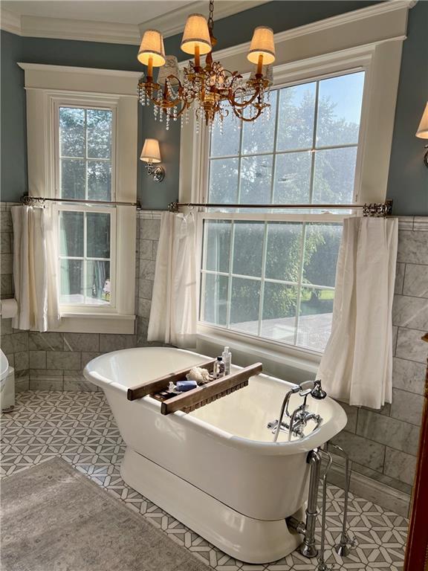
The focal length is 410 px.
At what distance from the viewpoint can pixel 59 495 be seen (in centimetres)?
237

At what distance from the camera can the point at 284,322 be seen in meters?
2.88

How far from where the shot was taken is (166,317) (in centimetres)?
331

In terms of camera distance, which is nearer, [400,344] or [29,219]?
[400,344]

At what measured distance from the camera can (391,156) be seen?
2281mm

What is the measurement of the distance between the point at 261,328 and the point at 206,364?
1.67 ft

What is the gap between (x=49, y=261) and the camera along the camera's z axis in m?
3.55

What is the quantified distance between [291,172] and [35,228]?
7.02ft

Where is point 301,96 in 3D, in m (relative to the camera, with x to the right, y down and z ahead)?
(0.57, -1.24, 2.71)

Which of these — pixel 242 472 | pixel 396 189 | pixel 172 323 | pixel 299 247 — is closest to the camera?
pixel 242 472

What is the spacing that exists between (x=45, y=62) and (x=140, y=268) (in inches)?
73.9

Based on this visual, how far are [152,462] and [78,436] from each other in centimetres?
88

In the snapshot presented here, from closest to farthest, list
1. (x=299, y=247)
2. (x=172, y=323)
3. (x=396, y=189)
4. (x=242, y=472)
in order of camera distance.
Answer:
(x=242, y=472) → (x=396, y=189) → (x=299, y=247) → (x=172, y=323)

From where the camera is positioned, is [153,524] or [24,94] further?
[24,94]

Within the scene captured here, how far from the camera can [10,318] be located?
359 centimetres

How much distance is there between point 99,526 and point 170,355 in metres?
1.23

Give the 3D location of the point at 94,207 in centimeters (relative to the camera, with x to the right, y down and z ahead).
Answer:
(-105, -68, 364)

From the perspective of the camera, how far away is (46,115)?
3500mm

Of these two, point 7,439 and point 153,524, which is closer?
point 153,524

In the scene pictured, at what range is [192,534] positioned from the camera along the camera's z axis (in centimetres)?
214

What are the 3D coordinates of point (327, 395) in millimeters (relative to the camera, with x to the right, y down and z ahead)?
(640, 623, 2332)

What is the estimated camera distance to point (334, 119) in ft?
8.43

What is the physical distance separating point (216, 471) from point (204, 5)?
304 centimetres
